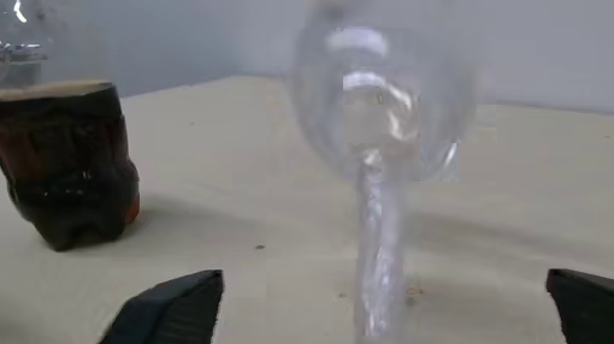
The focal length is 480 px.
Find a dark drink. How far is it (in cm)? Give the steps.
Pixel: (55, 136)
Opposite edges: (47, 86), (79, 241)
Size in pixels = √((79 - 47)² + (241 - 86)²) = 158 px
Real size ≈ 8.0 cm
Depth = focal length × real size / size in pixels = 480 × 8.0 / 158 = 24.3 cm
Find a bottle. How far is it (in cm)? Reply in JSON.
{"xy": [45, 92], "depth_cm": 22.4}
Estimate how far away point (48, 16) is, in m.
0.225
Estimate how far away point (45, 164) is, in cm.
23.4
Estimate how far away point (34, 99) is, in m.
0.223
